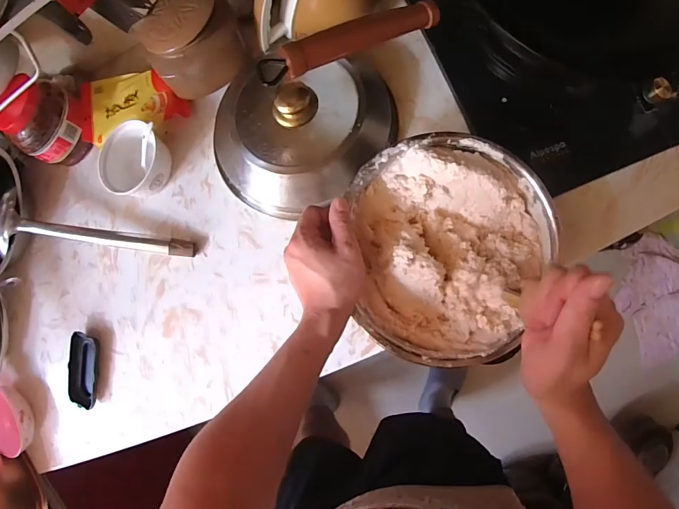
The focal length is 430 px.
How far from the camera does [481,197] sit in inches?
17.18

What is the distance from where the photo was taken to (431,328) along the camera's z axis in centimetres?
45.3

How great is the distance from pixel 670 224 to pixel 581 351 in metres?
1.162

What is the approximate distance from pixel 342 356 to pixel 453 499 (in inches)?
8.60

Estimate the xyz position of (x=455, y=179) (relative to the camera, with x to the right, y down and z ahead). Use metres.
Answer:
(0.118, -0.078, 0.425)

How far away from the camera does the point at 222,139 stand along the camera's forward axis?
514 millimetres

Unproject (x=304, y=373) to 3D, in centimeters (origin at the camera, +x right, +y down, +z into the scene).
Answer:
(-3.3, 10.2, 36.1)

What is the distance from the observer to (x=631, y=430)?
0.955 m

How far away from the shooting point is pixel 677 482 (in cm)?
65.6

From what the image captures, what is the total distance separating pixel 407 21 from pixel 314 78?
24.0 cm

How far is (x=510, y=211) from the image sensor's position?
44.5 cm

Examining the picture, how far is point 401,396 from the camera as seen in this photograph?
1.296 m

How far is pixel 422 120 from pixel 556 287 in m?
0.347

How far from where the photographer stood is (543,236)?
1.430 feet

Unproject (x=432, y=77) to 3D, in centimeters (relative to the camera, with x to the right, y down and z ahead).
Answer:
(11.8, -24.2, 53.9)

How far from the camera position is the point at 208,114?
0.559m

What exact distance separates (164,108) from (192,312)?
0.936ft
